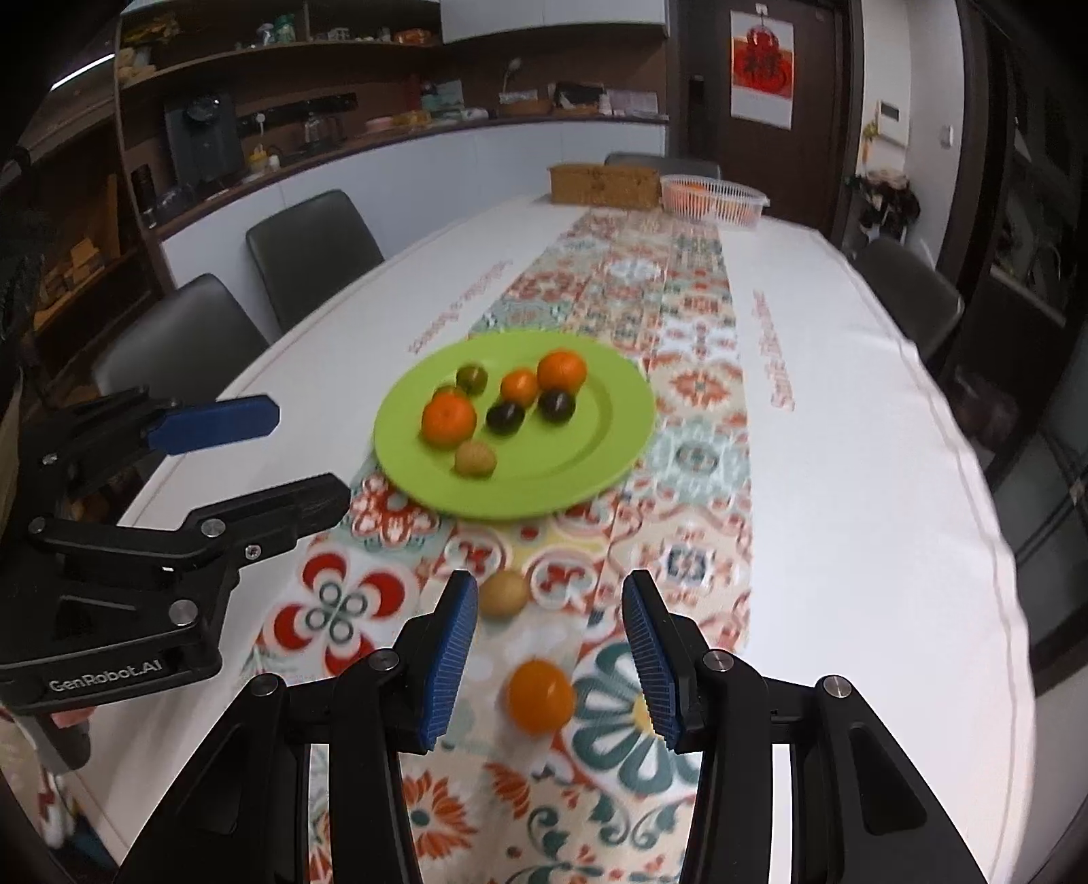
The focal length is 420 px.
From the wicker box at pixel (576, 182), the spot where the green plate at pixel (549, 468) is lies, in the camera's frame, 6.2 centimeters left, 67.9 centimeters down and 53.5 centimeters back.
The way the wicker box at pixel (576, 182) must go, vertically in the frame, to land at the tan round fruit at pixel (504, 593) is down.
The answer for where the wicker box at pixel (576, 182) is vertically in the image relative to the orange at pixel (447, 421) is up.
